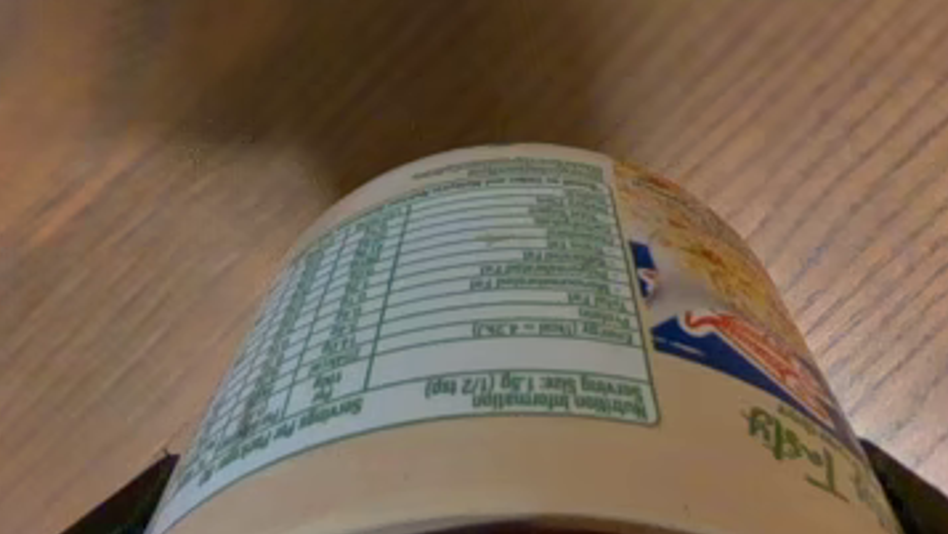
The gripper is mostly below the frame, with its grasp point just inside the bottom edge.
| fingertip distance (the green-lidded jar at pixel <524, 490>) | 4.4 centimetres |
